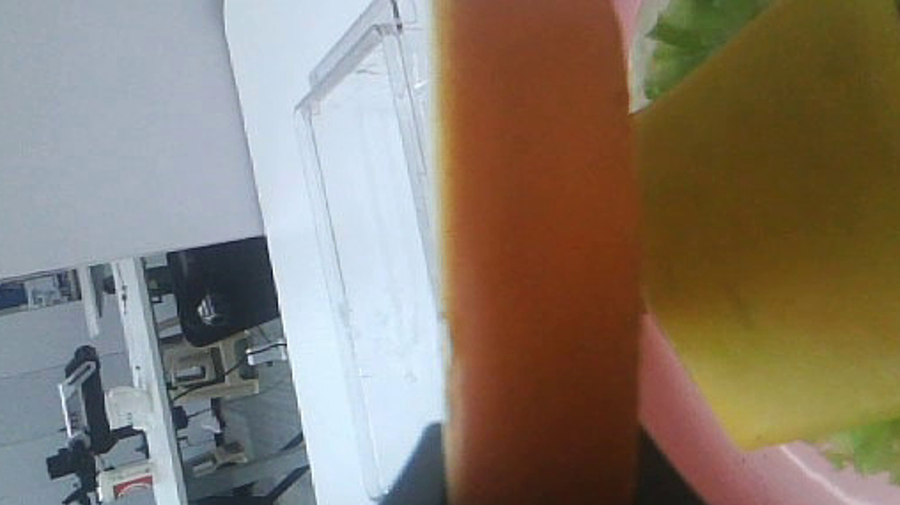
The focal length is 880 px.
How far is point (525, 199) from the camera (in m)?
0.08
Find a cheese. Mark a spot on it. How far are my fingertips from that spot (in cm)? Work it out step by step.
Where the fingertips would meet: pixel (515, 480), depth ~ 12.0 cm
Cheese: pixel (835, 287), depth ~ 16.4 cm
Ahead = object depth - fingertip depth = 16.4 - 12.0 = 4.4 cm
Right of the fingertips ~ 5.9 cm
Down from the fingertips ~ -2.4 cm
Straight-line distance = sqrt(ahead**2 + right**2 + down**2) = sqrt(4.4**2 + 5.9**2 + (-2.4)**2) = 7.7 cm
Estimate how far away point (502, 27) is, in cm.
8.2
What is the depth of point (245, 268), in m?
1.58
